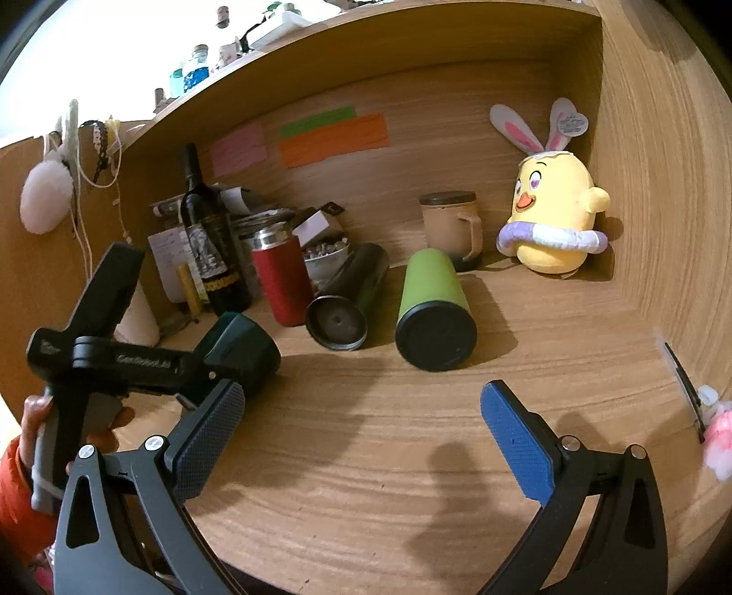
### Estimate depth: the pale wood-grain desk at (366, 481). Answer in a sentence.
The depth of the pale wood-grain desk at (366, 481) is 14.8 centimetres.

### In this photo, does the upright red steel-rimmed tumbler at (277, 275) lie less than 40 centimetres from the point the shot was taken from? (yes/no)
Yes

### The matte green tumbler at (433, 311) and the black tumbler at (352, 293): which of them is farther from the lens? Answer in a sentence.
Of the matte green tumbler at (433, 311) and the black tumbler at (352, 293), the more distant from the viewpoint is the black tumbler.

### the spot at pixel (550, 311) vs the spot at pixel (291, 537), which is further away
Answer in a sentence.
As for the spot at pixel (550, 311) and the spot at pixel (291, 537), the farther away is the spot at pixel (550, 311).

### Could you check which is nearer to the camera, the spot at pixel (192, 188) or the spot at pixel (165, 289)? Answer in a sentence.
For the spot at pixel (192, 188) versus the spot at pixel (165, 289), closer to the camera is the spot at pixel (192, 188).

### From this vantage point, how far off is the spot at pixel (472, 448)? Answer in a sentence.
The spot at pixel (472, 448) lies at roughly 15.3 centimetres from the camera.

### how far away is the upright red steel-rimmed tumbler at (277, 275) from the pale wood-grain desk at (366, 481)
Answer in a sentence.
distance from the pale wood-grain desk at (366, 481) to the upright red steel-rimmed tumbler at (277, 275) is roughly 25.3 centimetres

